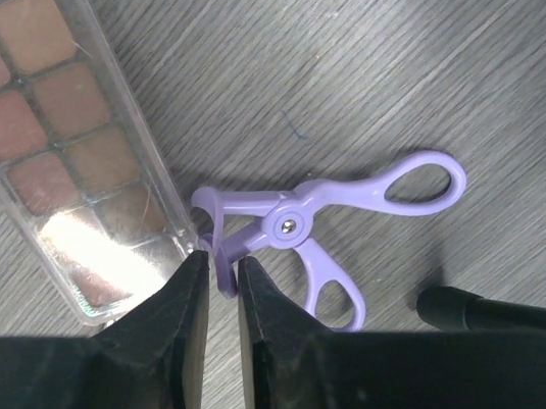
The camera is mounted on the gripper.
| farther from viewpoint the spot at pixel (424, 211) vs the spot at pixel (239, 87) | the spot at pixel (424, 211) |
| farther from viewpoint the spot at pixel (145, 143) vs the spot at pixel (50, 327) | the spot at pixel (50, 327) |
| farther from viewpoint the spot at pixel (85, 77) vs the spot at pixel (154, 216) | the spot at pixel (154, 216) |
